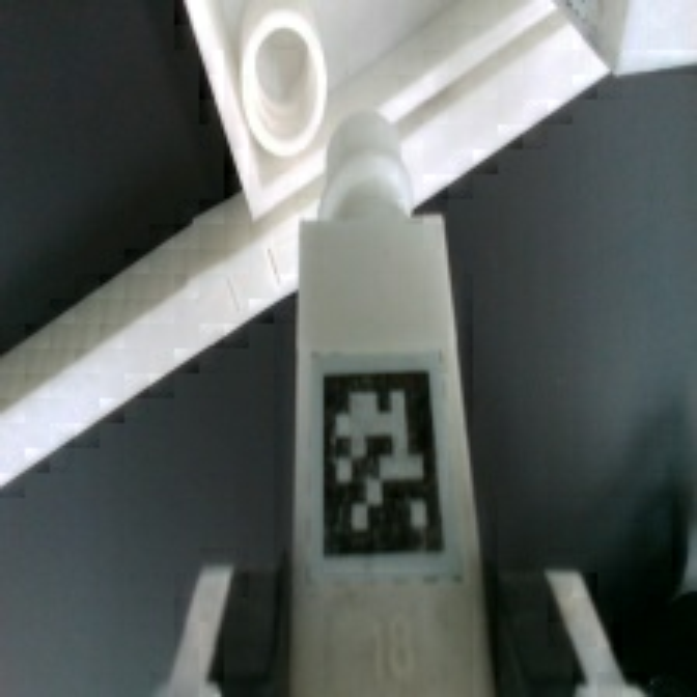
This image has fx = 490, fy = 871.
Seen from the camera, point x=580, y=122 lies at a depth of 10.1 inches.
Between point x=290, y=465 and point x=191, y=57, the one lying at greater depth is point x=290, y=465.
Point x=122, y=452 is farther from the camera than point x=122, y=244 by 1.7 inches.
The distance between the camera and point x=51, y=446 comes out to 9.0 inches.
